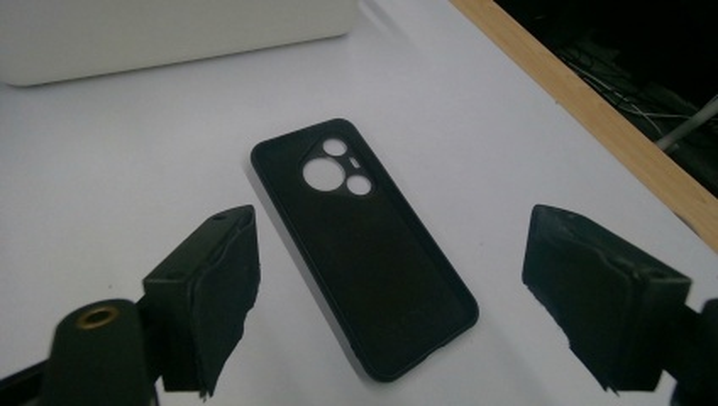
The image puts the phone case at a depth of 229mm.
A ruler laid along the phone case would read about 170mm.
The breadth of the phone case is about 82mm.
